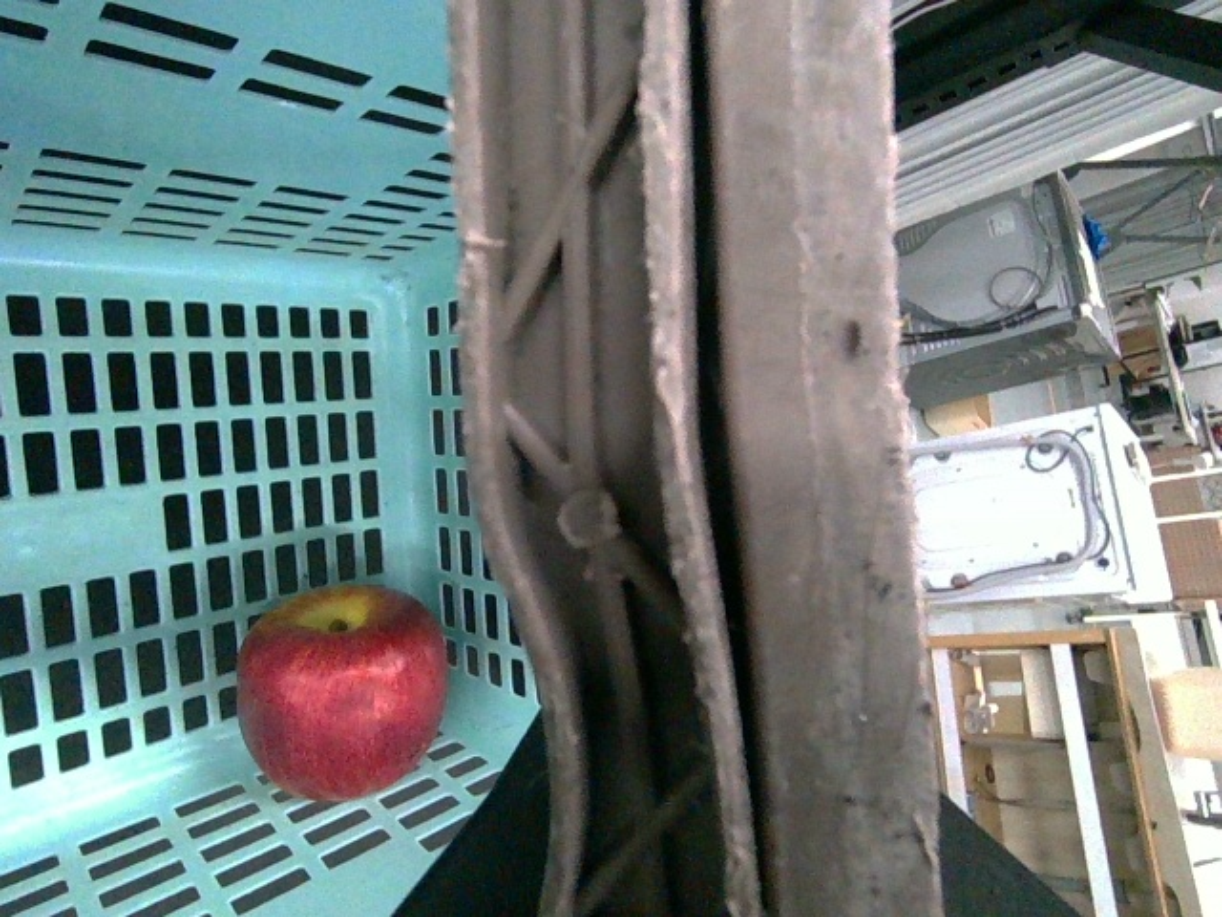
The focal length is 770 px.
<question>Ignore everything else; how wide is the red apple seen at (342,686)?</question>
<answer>3.0 inches</answer>
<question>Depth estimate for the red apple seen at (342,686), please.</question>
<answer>10.5 inches</answer>
